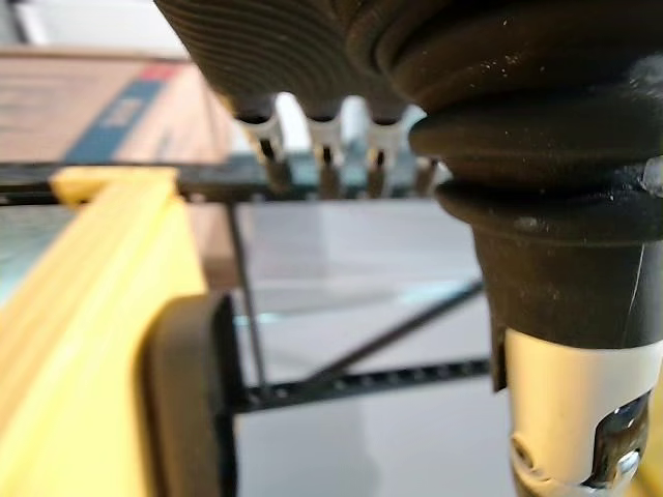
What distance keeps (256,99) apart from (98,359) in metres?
0.165

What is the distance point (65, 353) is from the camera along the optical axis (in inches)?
5.69

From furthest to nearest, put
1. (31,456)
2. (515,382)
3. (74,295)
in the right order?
(74,295)
(31,456)
(515,382)

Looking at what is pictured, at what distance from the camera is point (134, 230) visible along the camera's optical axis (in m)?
0.225

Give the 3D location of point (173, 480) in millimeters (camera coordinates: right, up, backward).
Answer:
(-114, -152, -213)

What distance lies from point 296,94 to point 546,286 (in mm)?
76

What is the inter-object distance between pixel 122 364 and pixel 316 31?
0.707 feet

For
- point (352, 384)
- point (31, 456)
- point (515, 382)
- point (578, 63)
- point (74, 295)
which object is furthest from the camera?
point (352, 384)

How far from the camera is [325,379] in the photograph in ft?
1.864

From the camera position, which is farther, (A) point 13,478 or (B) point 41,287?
(B) point 41,287

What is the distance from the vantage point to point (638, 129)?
4.0cm

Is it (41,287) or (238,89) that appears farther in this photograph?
(41,287)

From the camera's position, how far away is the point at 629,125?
0.131ft

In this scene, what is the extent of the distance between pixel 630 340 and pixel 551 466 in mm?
41

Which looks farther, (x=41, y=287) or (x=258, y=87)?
(x=41, y=287)

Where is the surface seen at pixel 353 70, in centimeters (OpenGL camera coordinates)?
(0.3, 4.4, -7.4)

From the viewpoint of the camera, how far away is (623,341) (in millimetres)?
57

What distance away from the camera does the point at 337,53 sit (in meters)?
0.068

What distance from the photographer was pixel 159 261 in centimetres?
25.1

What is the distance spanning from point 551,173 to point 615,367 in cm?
4.2

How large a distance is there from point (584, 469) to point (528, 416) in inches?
0.62

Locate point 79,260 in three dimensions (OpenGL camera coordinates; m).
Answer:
(-0.161, -0.002, -0.193)

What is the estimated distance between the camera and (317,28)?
0.201 ft
